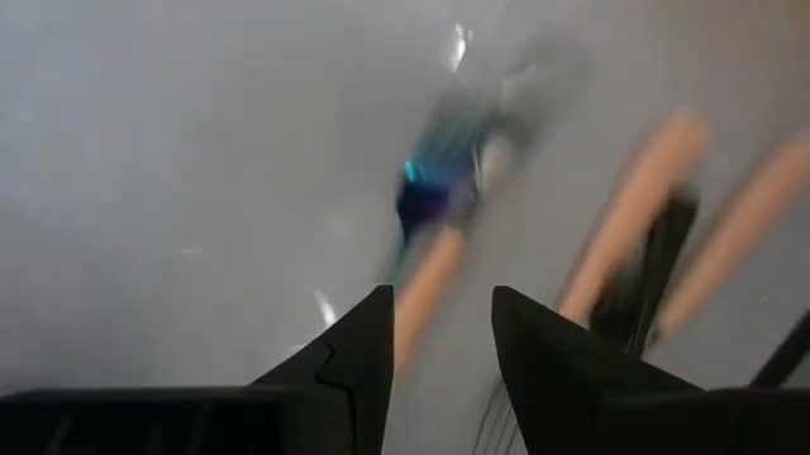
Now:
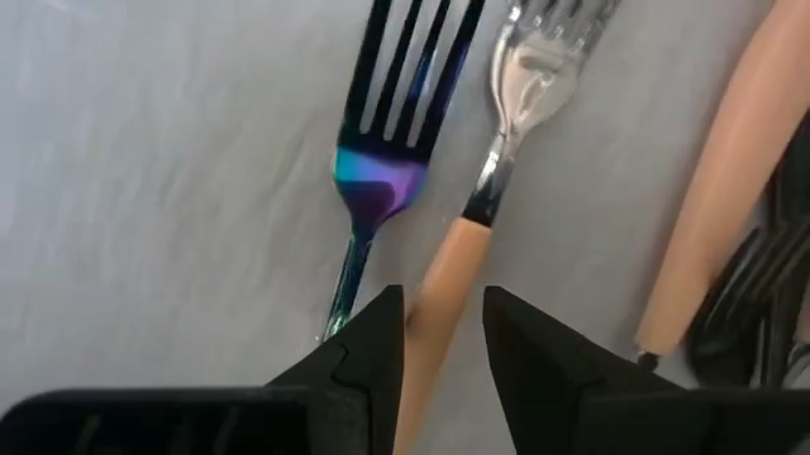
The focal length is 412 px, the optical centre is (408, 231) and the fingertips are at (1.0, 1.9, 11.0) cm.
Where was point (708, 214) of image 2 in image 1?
[609, 241]
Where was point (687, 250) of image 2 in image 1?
[591, 264]
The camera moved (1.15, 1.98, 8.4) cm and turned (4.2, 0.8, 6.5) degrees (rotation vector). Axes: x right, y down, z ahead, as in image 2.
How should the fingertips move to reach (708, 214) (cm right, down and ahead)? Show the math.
Same point in image 1: (609, 241)
Lens distortion: small
Without the rotation = (609, 241) rotated by (-4.2, -0.8, -6.5) degrees = (604, 249)
Parallax in x = 604 - 708 = -104 px
Pixels from centre = 604 - 408 = 196 px
Depth = (focal length * move right - pixels from centre * move ahead) / parallax = (412 * 1.15 - 196 * 8.4) / (-104) = (473.8 - 1646.4) / (-104) = -1172.6 / (-104) = 11.3 cm
Right of the camera = (x - centre x) * depth / focal length = (708 - 408) * 11.3 / 412 = 8.2 cm
Down from the camera = (y - centre y) * depth / focal length = (214 - 231) * 11.3 / 412 = -0.5 cm
Offset = (right, down, depth) - fingertips = (8.2, -0.5, 11.3) - (1.0, 1.9, 11.0) = (7.2, -2.4, 0.3) cm
If I closed now, would that point be between the fingertips? no
